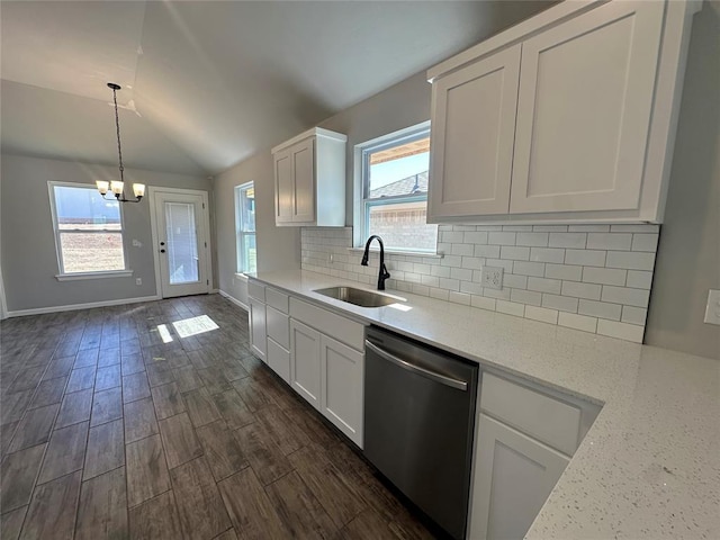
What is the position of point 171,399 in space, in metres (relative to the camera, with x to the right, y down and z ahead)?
(-1.53, 1.06, 2.36)

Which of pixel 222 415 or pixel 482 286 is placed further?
pixel 222 415

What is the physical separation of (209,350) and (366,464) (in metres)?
2.35

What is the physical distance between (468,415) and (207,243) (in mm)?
6126

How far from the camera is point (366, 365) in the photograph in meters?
1.58

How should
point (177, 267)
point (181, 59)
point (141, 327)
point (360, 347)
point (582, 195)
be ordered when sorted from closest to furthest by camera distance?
point (582, 195)
point (360, 347)
point (181, 59)
point (141, 327)
point (177, 267)

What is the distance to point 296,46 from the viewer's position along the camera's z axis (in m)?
2.12

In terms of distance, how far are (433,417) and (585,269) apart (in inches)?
38.0

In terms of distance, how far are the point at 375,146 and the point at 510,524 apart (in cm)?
247

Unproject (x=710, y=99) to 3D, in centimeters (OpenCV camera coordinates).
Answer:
(126, -61, 104)

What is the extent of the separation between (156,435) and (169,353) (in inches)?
57.1

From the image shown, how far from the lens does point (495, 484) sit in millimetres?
1092

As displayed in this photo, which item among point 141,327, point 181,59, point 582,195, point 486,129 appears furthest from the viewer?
point 141,327

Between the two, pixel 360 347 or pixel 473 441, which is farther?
pixel 360 347

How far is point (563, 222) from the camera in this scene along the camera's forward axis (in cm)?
114

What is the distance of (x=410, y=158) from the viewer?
2.21 meters

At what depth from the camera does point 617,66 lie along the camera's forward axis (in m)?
0.96

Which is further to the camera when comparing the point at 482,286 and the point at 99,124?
the point at 99,124

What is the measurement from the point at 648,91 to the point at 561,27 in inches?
15.6

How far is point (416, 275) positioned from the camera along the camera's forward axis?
209 cm

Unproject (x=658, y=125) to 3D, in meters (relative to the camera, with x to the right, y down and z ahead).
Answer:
(0.93, -0.45, 0.91)

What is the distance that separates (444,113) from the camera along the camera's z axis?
4.80 ft

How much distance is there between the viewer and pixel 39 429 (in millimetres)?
1988
